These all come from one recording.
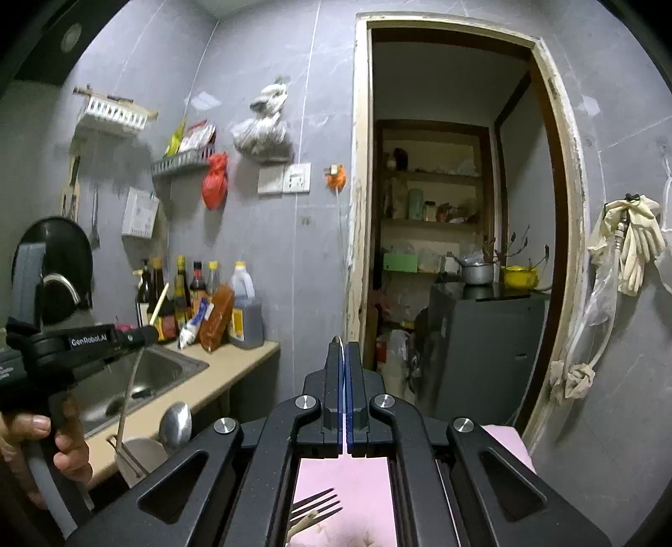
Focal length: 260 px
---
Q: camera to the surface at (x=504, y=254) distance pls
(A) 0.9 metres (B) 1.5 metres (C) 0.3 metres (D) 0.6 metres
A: B
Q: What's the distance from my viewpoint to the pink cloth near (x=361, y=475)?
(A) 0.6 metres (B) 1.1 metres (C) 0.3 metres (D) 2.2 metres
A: C
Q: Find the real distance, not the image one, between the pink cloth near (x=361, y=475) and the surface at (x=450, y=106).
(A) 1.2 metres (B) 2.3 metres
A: B
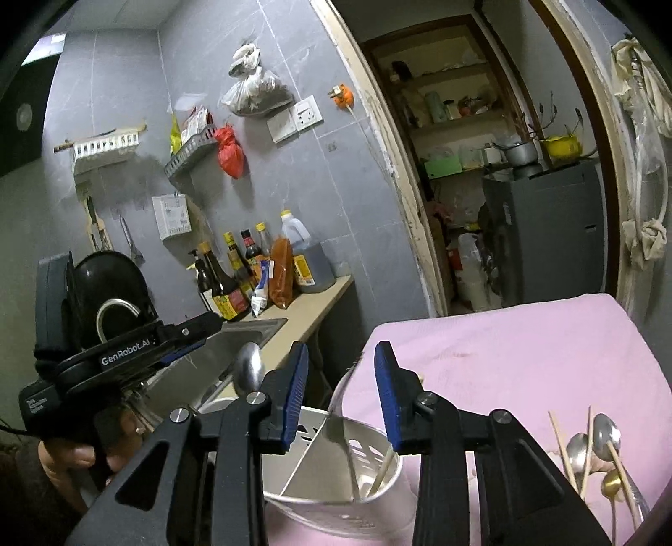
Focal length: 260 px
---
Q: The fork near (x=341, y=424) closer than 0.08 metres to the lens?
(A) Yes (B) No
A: B
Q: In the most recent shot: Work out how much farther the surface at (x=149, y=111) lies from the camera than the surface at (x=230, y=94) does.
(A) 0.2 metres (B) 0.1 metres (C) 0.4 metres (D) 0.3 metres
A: B
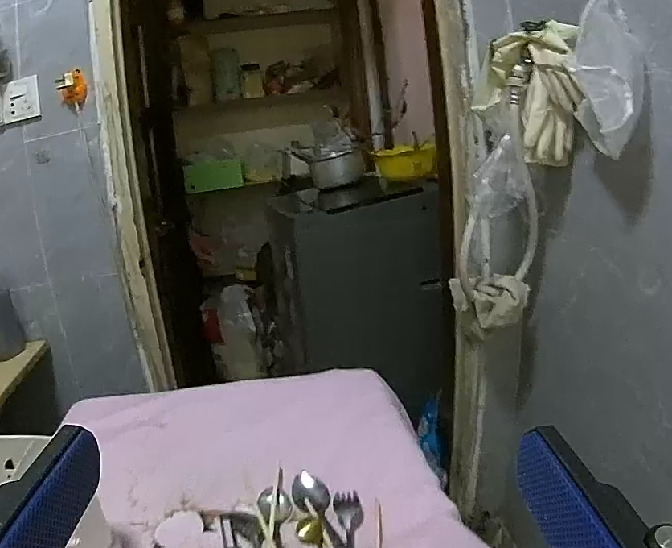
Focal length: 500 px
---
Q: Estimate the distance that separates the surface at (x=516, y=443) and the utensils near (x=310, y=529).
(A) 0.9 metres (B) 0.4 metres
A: A
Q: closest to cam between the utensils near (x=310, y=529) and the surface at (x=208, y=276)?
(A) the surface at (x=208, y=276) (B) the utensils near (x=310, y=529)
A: B
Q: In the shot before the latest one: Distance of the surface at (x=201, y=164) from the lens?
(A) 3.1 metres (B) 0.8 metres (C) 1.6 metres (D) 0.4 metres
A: B
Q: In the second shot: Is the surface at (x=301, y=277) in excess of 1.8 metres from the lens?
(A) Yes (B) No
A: B
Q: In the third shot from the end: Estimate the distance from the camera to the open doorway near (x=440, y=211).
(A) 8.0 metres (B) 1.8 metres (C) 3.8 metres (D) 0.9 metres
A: B
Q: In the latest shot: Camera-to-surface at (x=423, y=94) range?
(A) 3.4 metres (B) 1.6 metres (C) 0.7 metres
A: B
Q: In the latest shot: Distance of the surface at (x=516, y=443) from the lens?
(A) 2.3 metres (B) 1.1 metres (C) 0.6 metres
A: B
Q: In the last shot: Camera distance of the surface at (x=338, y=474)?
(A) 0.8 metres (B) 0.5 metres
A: B
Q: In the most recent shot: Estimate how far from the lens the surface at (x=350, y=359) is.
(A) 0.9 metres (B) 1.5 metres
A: B
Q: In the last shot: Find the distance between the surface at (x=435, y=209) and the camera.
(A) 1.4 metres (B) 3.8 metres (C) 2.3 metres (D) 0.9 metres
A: A
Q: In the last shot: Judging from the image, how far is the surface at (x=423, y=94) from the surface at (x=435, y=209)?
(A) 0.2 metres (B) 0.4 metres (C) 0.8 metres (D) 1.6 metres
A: B
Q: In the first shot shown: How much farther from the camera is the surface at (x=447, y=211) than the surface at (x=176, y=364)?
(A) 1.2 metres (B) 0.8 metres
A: A
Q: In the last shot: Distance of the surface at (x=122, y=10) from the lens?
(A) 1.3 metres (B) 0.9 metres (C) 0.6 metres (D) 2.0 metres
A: B
